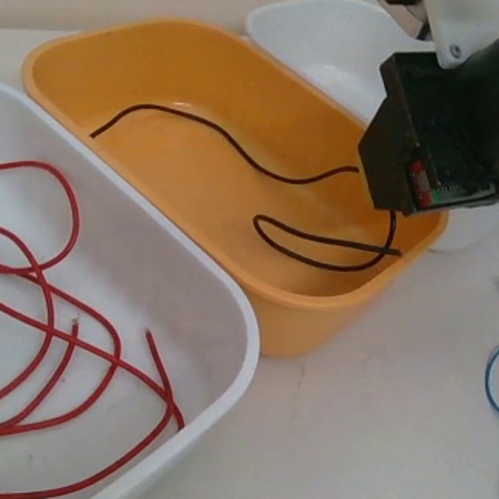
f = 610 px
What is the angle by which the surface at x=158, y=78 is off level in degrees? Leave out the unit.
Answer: 81
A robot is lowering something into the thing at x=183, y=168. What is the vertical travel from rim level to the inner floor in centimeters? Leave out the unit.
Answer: 6.2
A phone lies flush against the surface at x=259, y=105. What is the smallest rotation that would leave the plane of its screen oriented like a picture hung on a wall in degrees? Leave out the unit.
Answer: 6
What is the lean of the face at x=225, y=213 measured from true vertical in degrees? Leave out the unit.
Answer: 90
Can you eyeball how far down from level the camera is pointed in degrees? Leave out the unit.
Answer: 43
